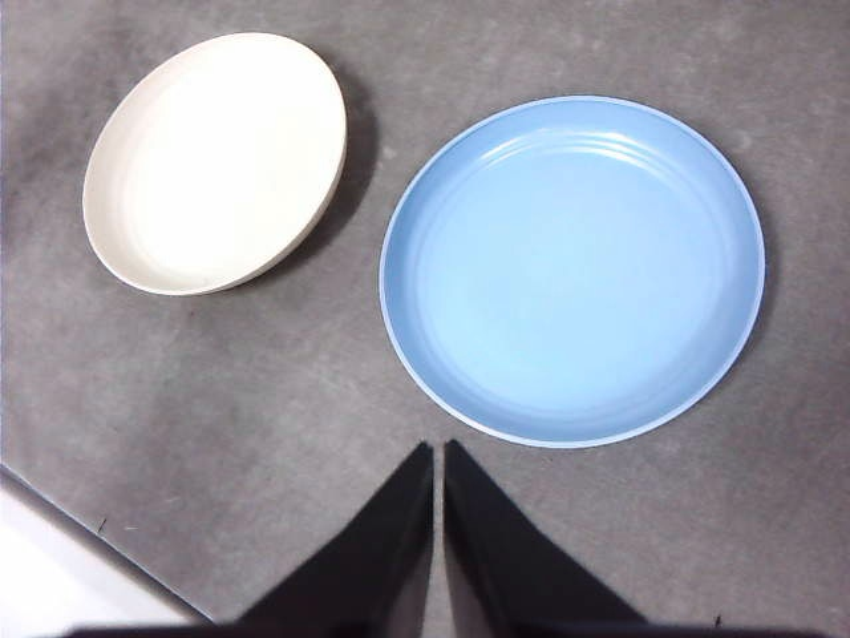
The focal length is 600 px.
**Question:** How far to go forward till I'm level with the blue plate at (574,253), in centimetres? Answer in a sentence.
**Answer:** The forward distance from the fingertips along the approach axis to the blue plate at (574,253) is 22.6 cm.

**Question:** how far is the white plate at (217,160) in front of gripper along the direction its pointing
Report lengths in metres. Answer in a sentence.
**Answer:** In the pointing direction, the distance still to close between the jaws and the white plate at (217,160) is 0.341 m.

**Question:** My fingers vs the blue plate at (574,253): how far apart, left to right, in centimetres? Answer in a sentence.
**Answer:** The off-center distance of the blue plate at (574,253) from the gripper centerline is 7.8 cm right.

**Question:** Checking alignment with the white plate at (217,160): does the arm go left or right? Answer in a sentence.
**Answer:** To center on the white plate at (217,160), the arm must translate left.

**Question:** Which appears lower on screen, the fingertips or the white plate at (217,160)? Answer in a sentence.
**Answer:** In the image, the fingertips appear lower than the white plate at (217,160).

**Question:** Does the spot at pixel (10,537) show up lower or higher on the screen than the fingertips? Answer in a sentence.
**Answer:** In the 2D image, the spot at pixel (10,537) appears lower than the fingertips.

